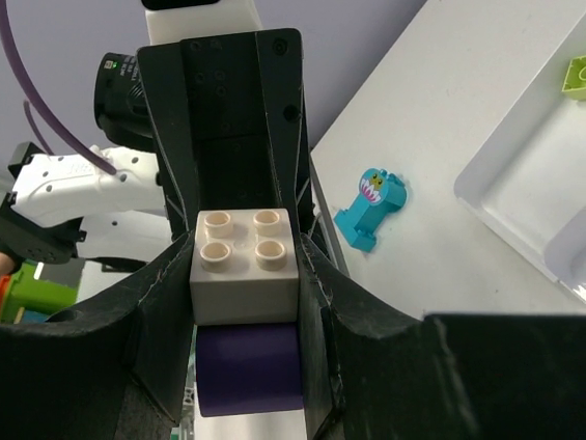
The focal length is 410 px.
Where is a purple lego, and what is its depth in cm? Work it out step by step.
Position in the image: (248, 362)
Edge pixels: (245, 325), (251, 412)
Span in the image = √((251 - 245)² + (412 - 325)²) = 87 px
Real span ≈ 2.5 cm
Distance from the camera = focal length × real span / span in the image = 410 × 2.5 / 87 = 11.8 cm
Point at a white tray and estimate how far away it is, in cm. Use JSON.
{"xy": [522, 183], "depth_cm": 38.0}
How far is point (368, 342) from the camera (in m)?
0.043
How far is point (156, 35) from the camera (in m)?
0.207
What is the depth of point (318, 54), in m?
0.691
